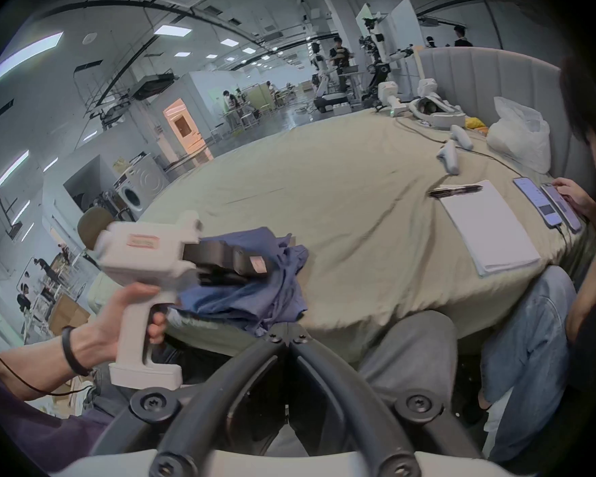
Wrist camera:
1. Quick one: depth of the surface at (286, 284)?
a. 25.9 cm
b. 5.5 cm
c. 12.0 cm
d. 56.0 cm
a. 25.9 cm
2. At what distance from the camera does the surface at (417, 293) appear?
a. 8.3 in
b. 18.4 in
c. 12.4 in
a. 8.3 in
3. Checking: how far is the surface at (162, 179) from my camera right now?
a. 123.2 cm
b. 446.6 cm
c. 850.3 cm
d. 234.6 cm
d. 234.6 cm
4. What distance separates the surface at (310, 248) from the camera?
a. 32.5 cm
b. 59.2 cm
a. 32.5 cm
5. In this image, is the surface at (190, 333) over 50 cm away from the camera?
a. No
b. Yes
a. No
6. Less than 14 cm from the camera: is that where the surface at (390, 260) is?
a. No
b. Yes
a. No
